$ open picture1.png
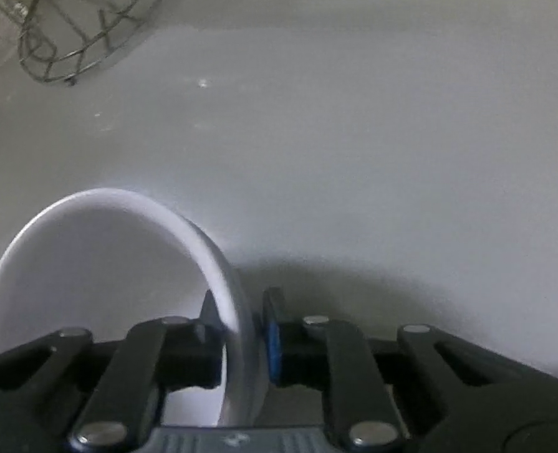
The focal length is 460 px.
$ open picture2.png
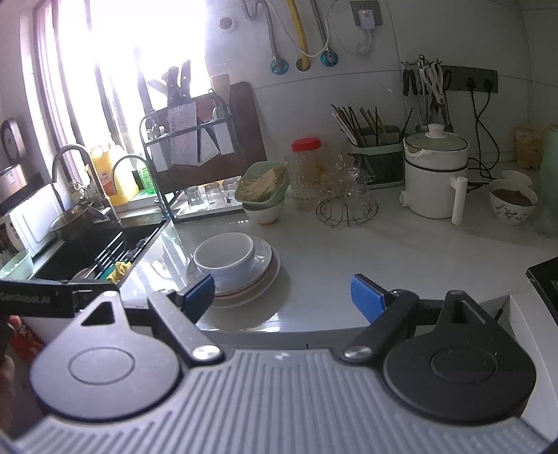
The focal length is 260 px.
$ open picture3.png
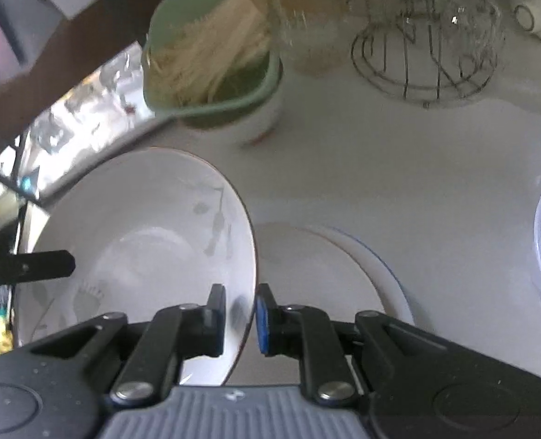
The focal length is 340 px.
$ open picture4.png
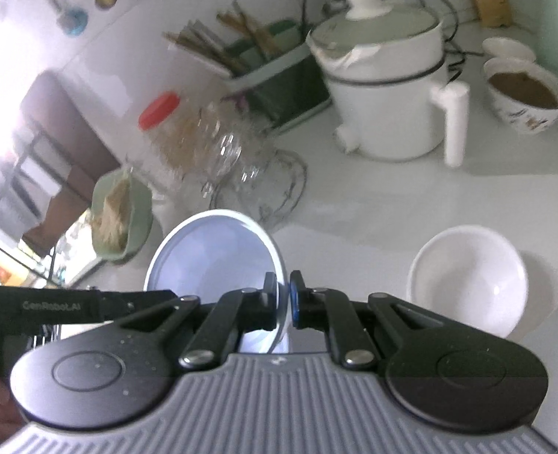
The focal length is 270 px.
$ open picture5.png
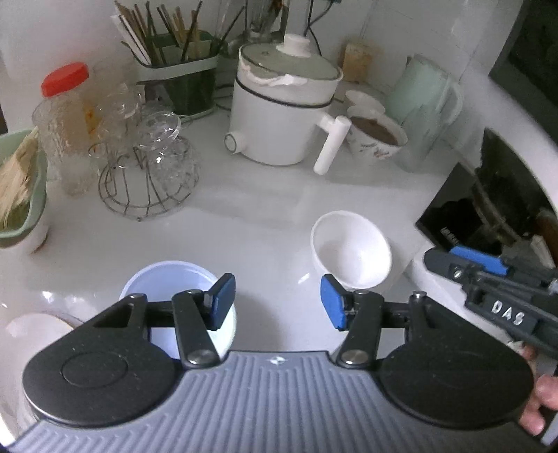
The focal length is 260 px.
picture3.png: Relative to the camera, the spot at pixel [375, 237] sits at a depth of 26.3 centimeters.
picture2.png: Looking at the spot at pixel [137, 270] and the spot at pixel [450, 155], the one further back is the spot at pixel [137, 270].
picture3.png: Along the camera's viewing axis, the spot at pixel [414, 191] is 26.9 centimeters out.
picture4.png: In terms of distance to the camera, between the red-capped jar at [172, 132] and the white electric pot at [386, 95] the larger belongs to the red-capped jar.
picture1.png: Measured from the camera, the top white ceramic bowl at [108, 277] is 16.4 centimeters away.
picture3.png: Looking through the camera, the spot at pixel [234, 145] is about 35.8 centimeters away.
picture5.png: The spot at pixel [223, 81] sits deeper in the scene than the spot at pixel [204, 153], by 12.7 centimeters.
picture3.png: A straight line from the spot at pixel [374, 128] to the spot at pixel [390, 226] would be 10.5 centimeters long.
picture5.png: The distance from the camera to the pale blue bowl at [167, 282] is 26.7 centimeters.
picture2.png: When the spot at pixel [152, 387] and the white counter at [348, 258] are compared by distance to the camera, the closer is the spot at pixel [152, 387].
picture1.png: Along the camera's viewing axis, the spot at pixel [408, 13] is 19.0 centimeters out.
